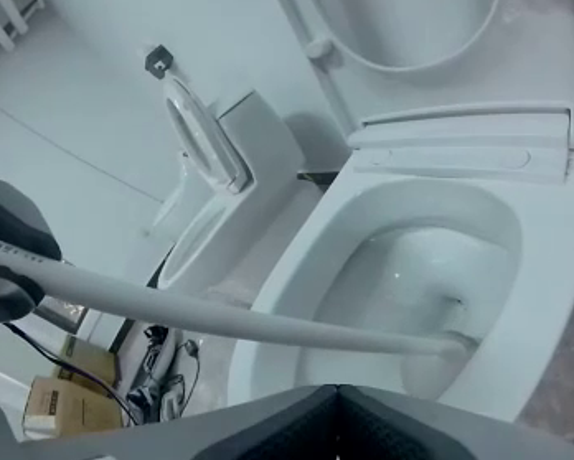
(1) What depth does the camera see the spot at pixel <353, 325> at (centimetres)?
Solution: Roughly 40.0 cm.
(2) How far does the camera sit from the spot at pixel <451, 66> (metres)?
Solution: It's roughly 0.215 m from the lens.
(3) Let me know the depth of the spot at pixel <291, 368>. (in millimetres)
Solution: The camera is 325 mm from the spot at pixel <291, 368>.
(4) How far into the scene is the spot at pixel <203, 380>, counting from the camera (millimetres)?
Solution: It's 1042 mm away.
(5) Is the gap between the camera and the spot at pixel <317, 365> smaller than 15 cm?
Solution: Nope
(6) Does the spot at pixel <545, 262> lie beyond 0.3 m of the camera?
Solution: Nope
